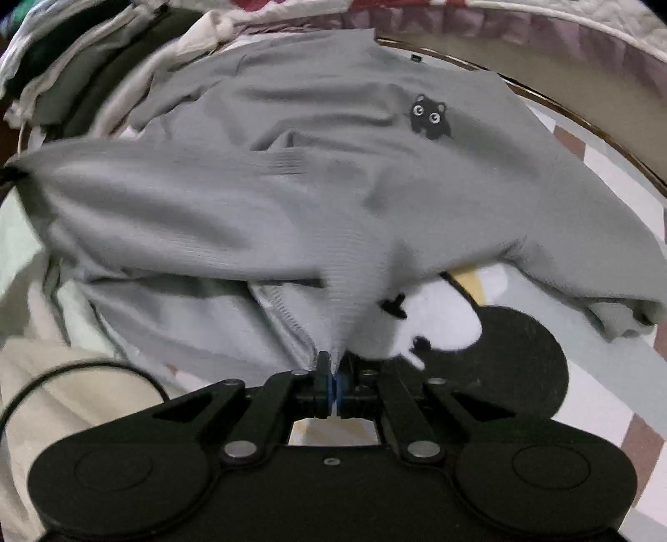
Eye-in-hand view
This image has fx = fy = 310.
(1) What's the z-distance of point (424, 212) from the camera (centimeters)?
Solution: 22.2 centimeters.
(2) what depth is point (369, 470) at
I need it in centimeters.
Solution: 5.3 centimeters or so.
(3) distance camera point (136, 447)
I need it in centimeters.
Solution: I'd say 5.0 centimeters.
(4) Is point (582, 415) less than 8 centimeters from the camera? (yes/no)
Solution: No
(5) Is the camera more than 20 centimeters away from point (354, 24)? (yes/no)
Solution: Yes
